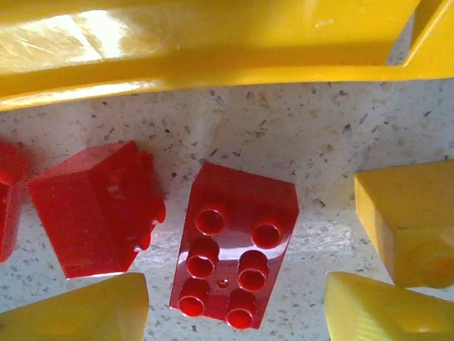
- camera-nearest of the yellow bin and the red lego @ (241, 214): The yellow bin.
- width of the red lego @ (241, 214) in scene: 3 centimeters.
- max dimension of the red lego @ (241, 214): 5 centimeters.
